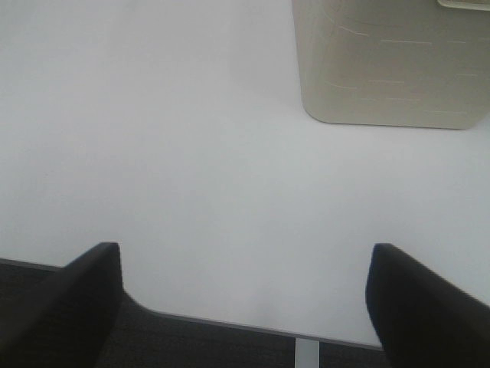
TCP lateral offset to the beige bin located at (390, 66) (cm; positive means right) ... 14
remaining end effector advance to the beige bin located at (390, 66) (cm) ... 27
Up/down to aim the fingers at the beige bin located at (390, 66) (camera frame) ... up
